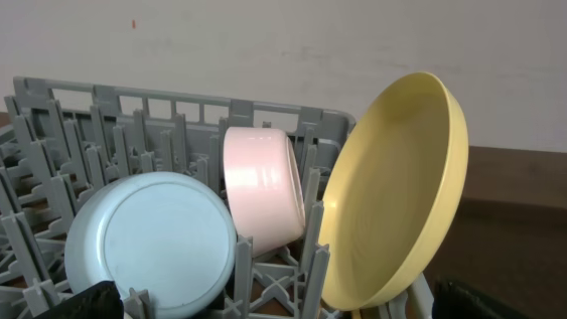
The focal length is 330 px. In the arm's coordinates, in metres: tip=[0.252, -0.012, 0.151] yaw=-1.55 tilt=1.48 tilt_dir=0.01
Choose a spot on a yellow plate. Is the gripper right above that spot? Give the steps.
Yellow plate: pixel (395, 186)
Going straight down, the gripper lands: below the picture
Error right in the picture ~ 0.101 m
Error up in the picture ~ 0.153 m
Picture right, in the arm's axes = (cos(yaw), sin(yaw)) = (cos(-1.55), sin(-1.55)) = (0.021, -1.000)
Picture up, in the arm's axes = (-sin(yaw), cos(yaw)) = (1.000, 0.021)
Move = error right * picture right + error up * picture up = 0.101 * (0.021, -1.000) + 0.153 * (1.000, 0.021) = (0.155, -0.098) m
Target = tip + move = (0.252, -0.012) + (0.155, -0.098) = (0.407, -0.110) m
Length of the move = sqrt(0.155**2 + (-0.098)**2) = 0.183 m
Lined up (within 0.02 m)? 0.183 >= 0.02, so no
